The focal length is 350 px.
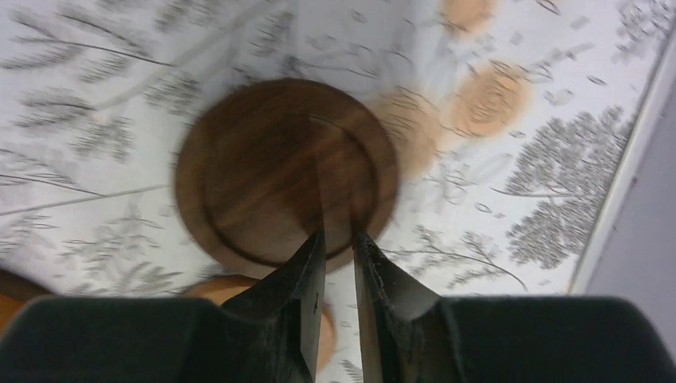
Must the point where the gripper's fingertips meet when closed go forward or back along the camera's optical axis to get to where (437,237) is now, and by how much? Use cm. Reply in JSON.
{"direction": "forward", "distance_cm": 2.0}

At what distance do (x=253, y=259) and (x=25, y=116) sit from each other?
96 millimetres

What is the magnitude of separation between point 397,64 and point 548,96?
0.223 feet

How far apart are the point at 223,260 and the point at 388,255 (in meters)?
0.078

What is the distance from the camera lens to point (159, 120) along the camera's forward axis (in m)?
0.123

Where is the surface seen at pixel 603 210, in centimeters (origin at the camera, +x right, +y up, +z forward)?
(13.8, -0.8, 17.9)

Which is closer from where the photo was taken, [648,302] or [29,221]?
[29,221]

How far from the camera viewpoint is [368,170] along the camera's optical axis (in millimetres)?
144

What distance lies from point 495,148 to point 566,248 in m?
0.085

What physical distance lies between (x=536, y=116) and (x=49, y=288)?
22.4cm

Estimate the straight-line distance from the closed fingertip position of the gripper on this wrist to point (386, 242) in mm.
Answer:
28

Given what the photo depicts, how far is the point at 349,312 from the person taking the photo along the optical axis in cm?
18.6

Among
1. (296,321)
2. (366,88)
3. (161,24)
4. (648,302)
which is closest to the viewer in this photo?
(296,321)

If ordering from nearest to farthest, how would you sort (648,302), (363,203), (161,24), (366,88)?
(161,24) < (366,88) < (363,203) < (648,302)

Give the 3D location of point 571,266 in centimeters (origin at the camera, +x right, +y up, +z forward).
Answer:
(13.2, -4.1, 19.6)

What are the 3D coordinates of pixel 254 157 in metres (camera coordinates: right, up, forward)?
(-0.034, 0.015, 0.134)

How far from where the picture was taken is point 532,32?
12.8cm

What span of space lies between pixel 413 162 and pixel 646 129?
11.4 cm

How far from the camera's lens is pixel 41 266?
0.144 m

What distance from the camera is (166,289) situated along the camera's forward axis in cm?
15.9

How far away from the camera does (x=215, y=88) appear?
0.395ft

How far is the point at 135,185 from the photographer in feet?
0.436

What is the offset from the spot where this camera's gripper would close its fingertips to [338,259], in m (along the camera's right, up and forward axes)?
(-0.001, -0.012, 0.015)

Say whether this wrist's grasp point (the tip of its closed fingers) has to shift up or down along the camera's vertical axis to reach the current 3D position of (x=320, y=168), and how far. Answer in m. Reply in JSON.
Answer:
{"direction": "up", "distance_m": 0.029}

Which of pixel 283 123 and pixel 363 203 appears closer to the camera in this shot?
pixel 283 123

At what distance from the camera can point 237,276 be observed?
16.4 cm
